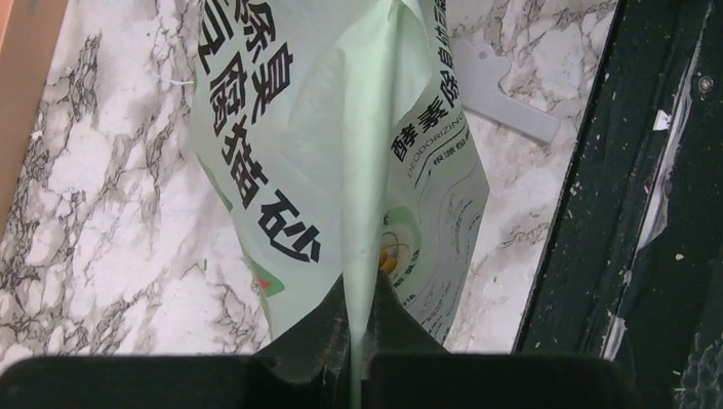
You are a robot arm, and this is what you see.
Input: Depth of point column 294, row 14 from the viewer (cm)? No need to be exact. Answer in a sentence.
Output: Point column 294, row 14 appears at a camera distance of 13 centimeters.
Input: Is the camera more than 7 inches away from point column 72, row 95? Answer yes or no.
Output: Yes
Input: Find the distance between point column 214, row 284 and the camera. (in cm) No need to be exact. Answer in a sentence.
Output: In this image, the depth of point column 214, row 284 is roughly 34 centimeters.
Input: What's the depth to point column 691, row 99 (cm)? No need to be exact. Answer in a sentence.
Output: In camera coordinates, point column 691, row 99 has a depth of 33 centimeters.
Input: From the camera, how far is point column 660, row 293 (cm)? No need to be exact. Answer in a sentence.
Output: Point column 660, row 293 sits 32 centimeters from the camera.
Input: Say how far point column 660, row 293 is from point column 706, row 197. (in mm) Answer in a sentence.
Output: The segment joining point column 660, row 293 and point column 706, row 197 has a length of 82 millimeters.
